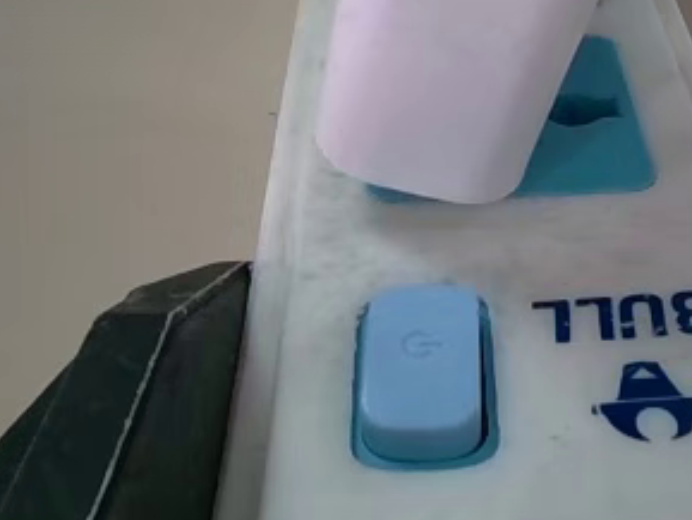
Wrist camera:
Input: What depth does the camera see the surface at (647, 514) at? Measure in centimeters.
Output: Maybe 7.4 centimeters.
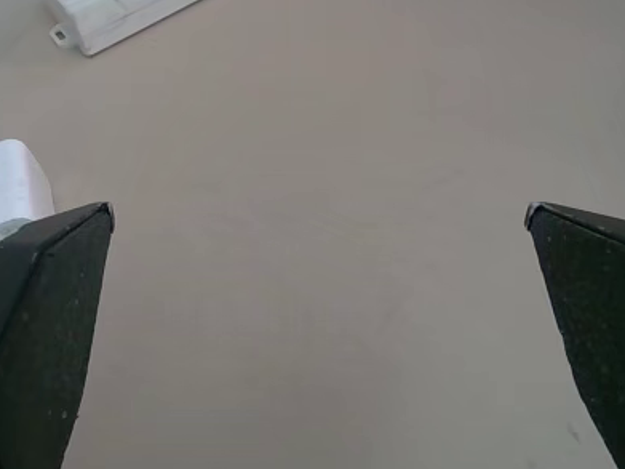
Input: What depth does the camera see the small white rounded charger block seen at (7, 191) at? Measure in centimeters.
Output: Maybe 23.0 centimeters.
